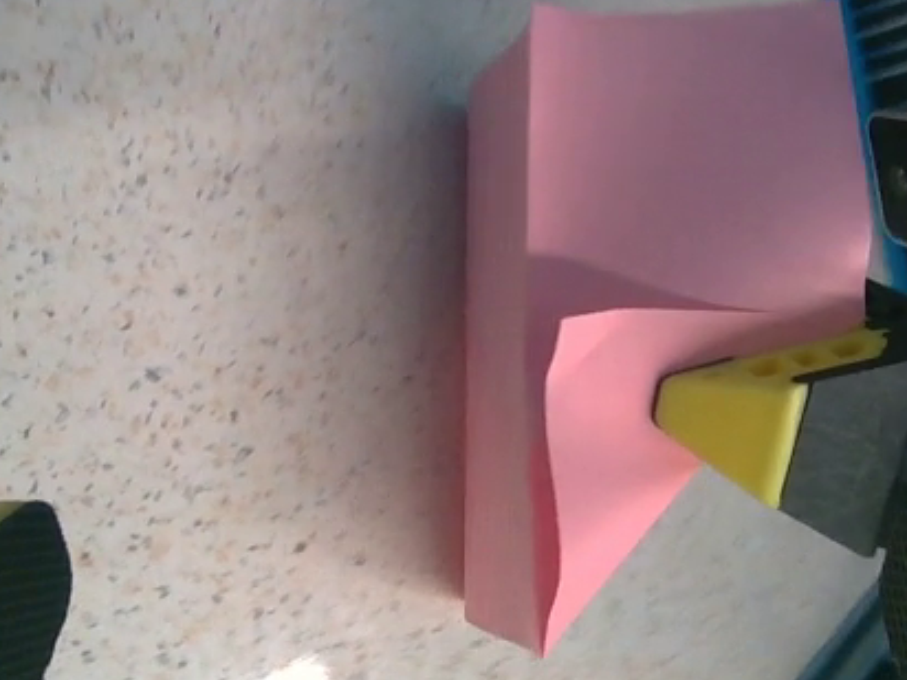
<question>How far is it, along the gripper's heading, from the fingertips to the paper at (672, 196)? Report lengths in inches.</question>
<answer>About 6.5 in.</answer>
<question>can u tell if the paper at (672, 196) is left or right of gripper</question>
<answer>right</answer>
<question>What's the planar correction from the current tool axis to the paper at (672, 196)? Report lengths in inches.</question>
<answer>Right 2.3 in and down 1.3 in.</answer>
